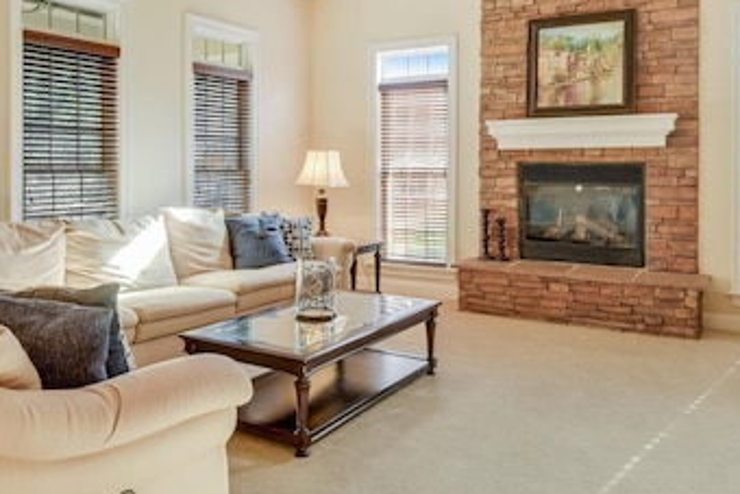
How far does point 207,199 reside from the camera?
18.8ft

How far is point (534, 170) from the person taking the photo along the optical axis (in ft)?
19.1

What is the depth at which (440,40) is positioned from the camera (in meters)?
6.10

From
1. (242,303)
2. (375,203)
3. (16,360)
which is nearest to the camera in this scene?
(16,360)

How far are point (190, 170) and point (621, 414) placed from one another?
3.52 meters

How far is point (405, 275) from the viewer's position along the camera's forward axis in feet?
21.5

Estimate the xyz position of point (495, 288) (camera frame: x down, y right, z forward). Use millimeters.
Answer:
(306, 985, 5679)

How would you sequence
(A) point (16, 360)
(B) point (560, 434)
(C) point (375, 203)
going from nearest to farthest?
(A) point (16, 360), (B) point (560, 434), (C) point (375, 203)

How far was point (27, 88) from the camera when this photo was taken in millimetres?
4217

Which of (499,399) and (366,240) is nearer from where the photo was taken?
(499,399)

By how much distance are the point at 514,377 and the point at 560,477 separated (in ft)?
4.12

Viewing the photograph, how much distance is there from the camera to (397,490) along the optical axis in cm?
273

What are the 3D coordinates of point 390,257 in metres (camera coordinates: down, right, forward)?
(0.08, 0.19, 6.67)

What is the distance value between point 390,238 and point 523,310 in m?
1.57

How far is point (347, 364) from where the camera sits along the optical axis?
4146mm

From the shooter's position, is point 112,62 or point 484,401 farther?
point 112,62

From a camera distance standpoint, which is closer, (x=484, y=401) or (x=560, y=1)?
(x=484, y=401)

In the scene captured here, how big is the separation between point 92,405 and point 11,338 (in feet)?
0.78

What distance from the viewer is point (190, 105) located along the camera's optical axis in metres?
5.35

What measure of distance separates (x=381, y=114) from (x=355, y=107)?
0.27m

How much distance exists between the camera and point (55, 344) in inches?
71.5

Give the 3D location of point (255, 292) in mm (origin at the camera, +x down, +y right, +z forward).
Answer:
(282, -749, 4606)

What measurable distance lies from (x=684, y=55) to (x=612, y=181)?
1075 millimetres
